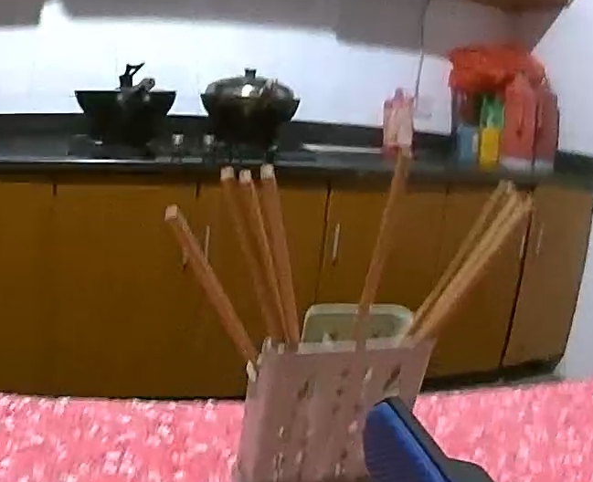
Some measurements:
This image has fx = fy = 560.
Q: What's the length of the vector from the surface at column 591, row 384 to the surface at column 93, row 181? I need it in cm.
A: 122.3 centimetres
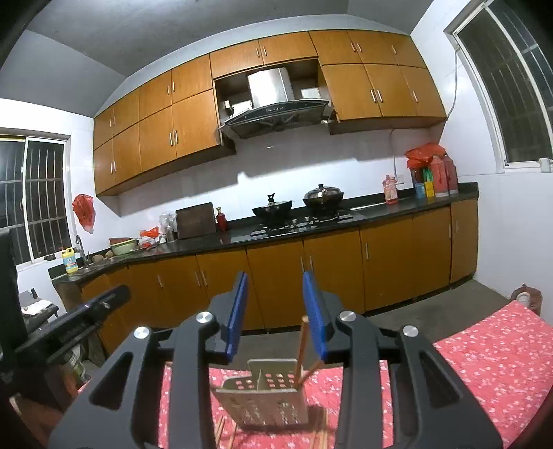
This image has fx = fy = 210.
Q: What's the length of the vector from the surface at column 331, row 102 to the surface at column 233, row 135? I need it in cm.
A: 87.4 centimetres
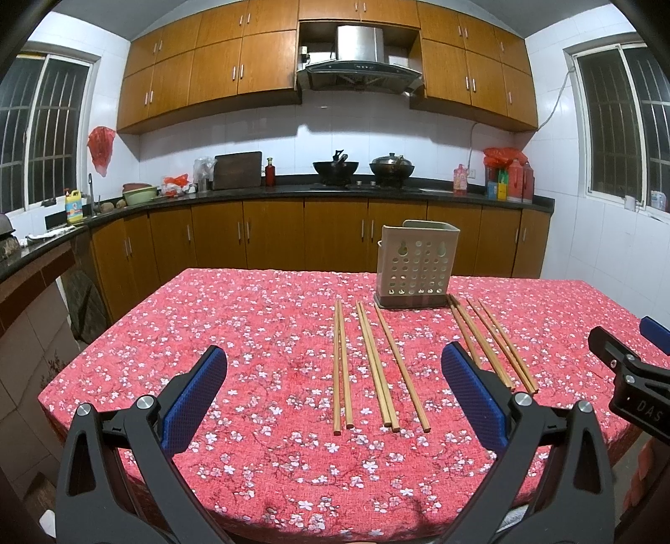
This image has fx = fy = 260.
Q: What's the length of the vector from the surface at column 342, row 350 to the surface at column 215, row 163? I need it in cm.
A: 206.2 centimetres
